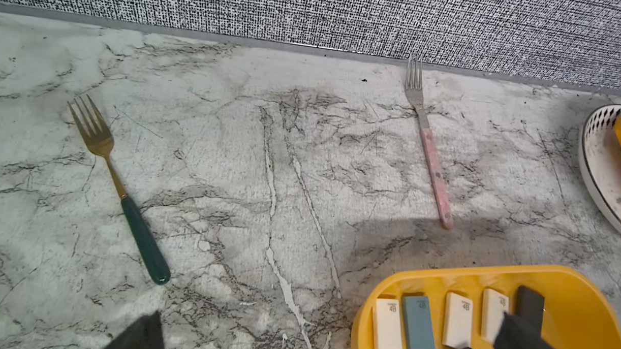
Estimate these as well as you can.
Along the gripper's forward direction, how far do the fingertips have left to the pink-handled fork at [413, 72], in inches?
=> 15.2 inches.
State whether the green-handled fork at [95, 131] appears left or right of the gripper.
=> Left.
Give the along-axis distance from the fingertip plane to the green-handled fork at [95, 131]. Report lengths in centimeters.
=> 24.3 centimeters.
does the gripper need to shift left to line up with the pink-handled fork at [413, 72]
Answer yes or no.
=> No.
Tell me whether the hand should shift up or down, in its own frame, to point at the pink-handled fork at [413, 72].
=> Down.
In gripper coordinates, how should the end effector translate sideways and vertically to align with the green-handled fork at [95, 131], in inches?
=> 8.8 inches to the left and 2.3 inches down.
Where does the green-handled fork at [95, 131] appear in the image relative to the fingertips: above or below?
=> Above.
